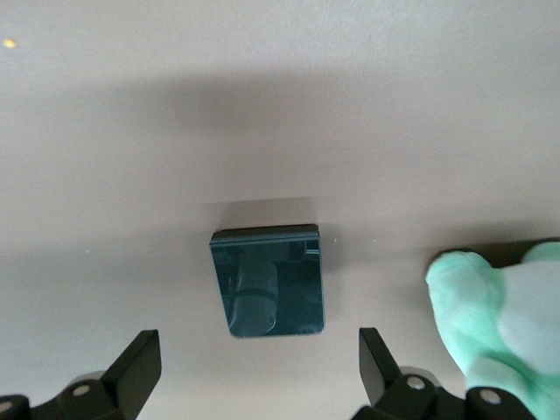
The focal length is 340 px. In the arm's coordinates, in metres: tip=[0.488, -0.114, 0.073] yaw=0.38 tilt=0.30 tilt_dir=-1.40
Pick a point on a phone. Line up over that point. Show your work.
Phone: pixel (267, 279)
Going straight down, the gripper lands at: (271, 260)
Offset right in the picture ~ -0.003 m
Offset up in the picture ~ -0.016 m
Picture right, in the arm's axes = (cos(yaw), sin(yaw)) = (cos(0.38), sin(0.38)) = (0.929, 0.371)
Picture up, in the arm's axes = (-sin(yaw), cos(yaw)) = (-0.371, 0.929)
Move = offset right * picture right + offset up * picture up = -0.003 * (0.929, 0.371) + (-0.016) * (-0.371, 0.929) = (0.003, -0.016) m
Target = tip + move = (0.488, -0.114) + (0.003, -0.016) = (0.491, -0.130) m
Length of the move = sqrt(0.003**2 + (-0.016)**2) = 0.016 m
Lined up to begin with (within 0.02 m)? 0.016 < 0.02, so yes
